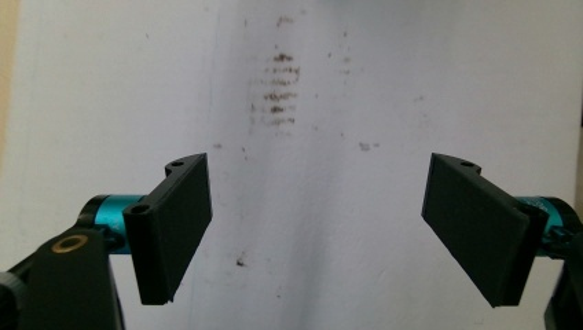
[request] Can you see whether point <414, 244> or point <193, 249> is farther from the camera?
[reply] Point <414, 244>.
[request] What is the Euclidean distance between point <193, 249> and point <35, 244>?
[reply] 28.8 centimeters.
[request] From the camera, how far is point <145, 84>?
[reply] 27.1 centimeters.
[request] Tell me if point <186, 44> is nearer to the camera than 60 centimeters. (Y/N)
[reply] Y.
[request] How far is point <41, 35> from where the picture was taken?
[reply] 28.5 centimeters.
